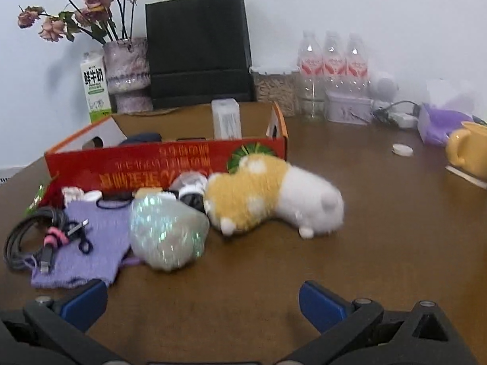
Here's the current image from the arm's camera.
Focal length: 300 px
Suppose a leash fixed at the camera lets a toy go as far as the grain jar at column 273, row 88 at most. Could the toy get to the shiny pouch at column 166, row 233?
[A] yes [B] no

A

Which of the shiny pouch at column 166, row 233 or the yellow-and-white plush toy at column 267, row 194 could be slid left, as the camera sees it, without getting any closer to the other?
[A] the yellow-and-white plush toy [B] the shiny pouch

B

Which side of the shiny pouch at column 166, row 233, right or left as the camera sees it, would you poke so that it slides farther from the yellow-and-white plush toy at column 267, row 194?
[A] right [B] left

A

